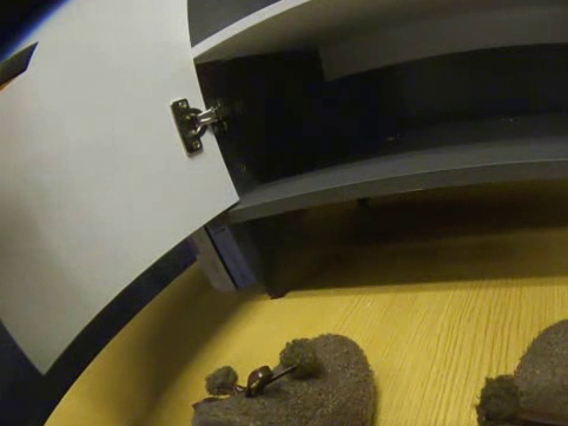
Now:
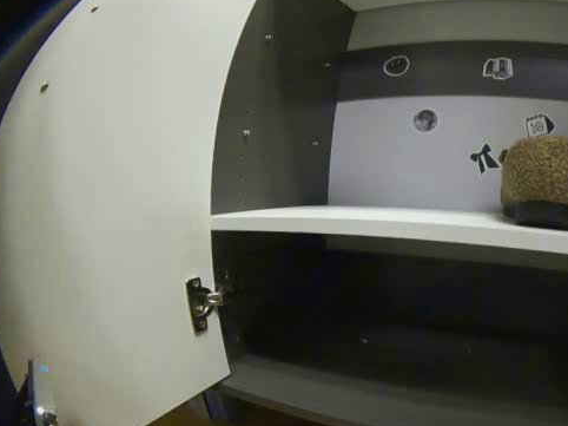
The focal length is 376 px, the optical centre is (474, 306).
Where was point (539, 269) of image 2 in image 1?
[560, 45]
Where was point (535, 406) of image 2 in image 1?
out of view
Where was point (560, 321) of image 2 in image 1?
out of view
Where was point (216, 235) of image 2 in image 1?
[201, 67]
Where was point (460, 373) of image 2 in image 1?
[509, 133]
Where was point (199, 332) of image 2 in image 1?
[193, 153]
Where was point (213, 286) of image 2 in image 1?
[204, 107]
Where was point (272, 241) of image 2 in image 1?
[265, 73]
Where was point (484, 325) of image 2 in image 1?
[518, 110]
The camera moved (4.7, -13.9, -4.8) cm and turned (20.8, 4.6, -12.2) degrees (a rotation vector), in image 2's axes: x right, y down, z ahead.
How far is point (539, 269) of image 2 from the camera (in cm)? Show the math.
In image 1: (560, 45)
Lens distortion: too large to triangulate
Estimated depth ~ 52.8 cm
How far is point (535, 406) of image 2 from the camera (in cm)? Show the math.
In image 1: out of view, so can't triangulate
Estimated depth ~ 35.9 cm
